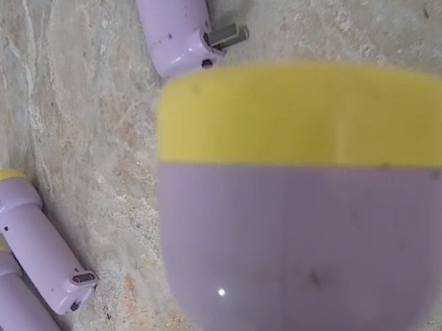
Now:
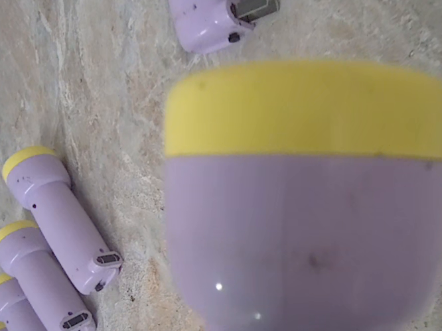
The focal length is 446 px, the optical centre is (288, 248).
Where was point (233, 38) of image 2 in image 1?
[206, 64]
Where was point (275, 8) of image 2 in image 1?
[245, 37]
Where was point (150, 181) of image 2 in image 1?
[125, 200]
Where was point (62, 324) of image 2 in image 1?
out of view
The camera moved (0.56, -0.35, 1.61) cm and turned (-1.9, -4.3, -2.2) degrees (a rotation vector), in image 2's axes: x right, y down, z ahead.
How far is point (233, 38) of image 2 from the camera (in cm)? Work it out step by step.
In image 1: (206, 64)
Lens distortion: small, but non-square pixels can throw off triangulation
Depth: about 23.6 cm
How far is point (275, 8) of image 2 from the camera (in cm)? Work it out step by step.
In image 1: (245, 37)
Lens distortion: small, but non-square pixels can throw off triangulation
Depth: about 23.0 cm
